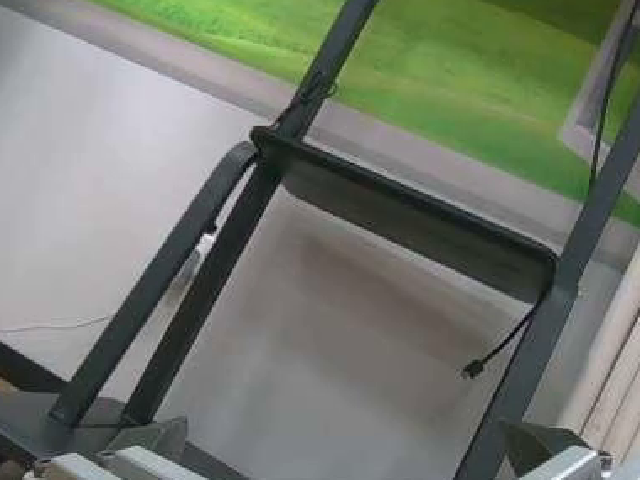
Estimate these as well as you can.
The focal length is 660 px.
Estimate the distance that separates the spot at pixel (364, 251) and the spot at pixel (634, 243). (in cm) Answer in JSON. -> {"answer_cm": 46.1}
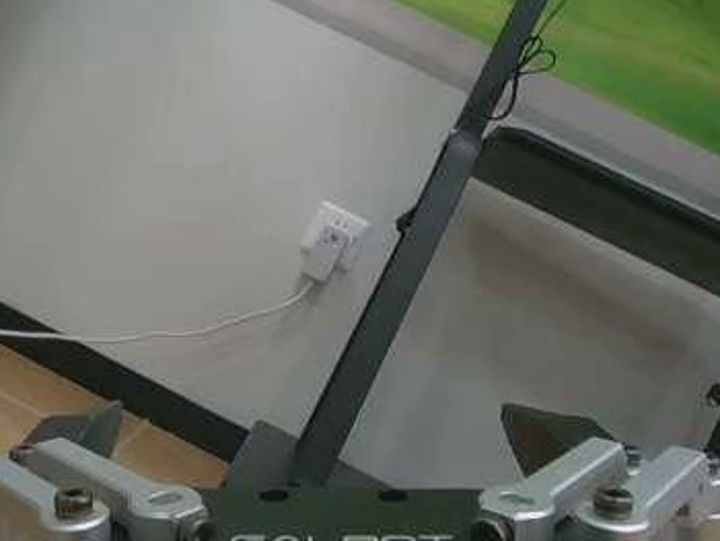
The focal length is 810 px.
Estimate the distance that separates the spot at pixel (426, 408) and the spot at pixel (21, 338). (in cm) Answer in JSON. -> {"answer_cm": 64.2}
